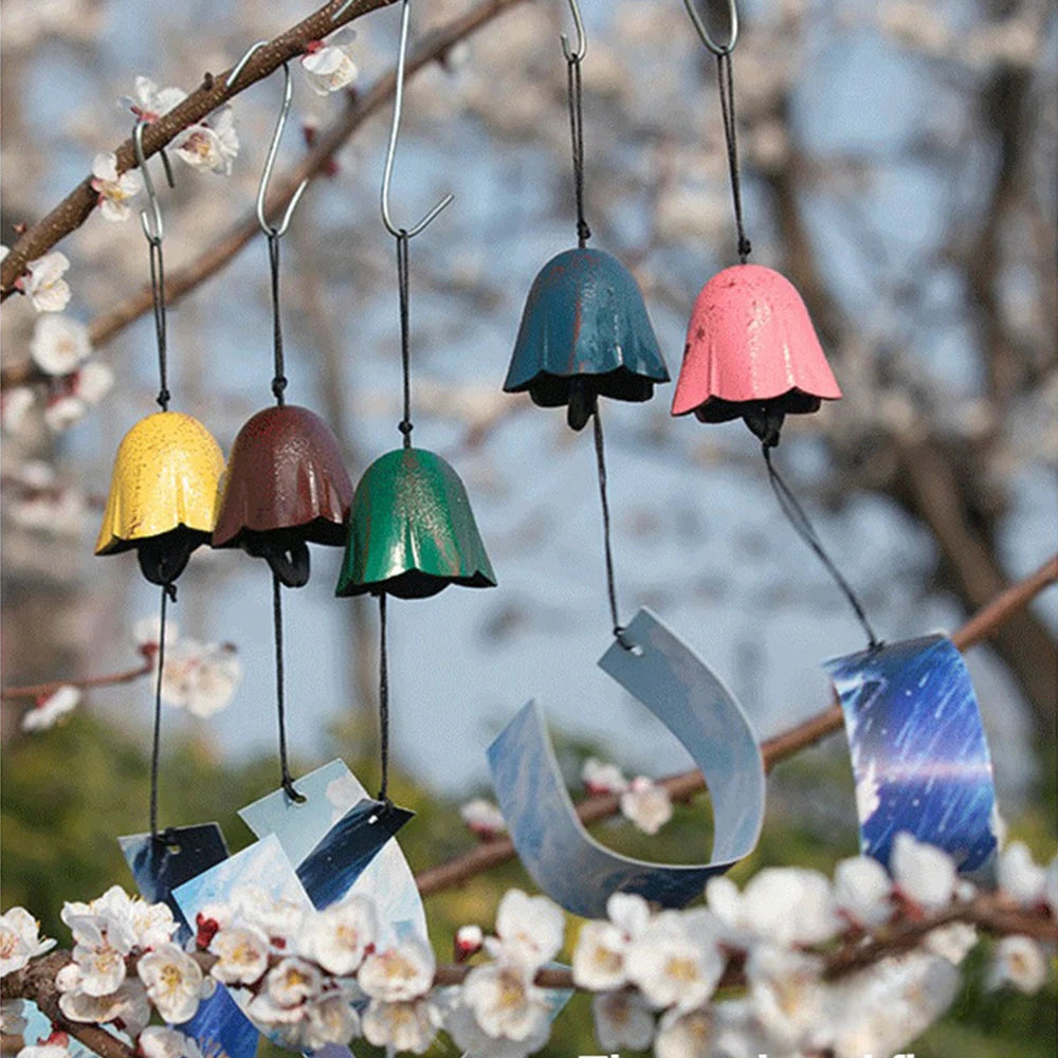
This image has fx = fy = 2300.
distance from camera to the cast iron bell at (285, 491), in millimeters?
705 millimeters
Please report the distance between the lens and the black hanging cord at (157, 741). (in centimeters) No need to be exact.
73 centimeters
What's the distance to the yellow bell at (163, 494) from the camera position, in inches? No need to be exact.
29 inches
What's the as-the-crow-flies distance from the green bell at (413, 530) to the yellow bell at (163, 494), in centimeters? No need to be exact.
9 centimeters
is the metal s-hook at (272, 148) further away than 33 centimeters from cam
yes
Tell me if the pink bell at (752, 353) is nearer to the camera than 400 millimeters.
no
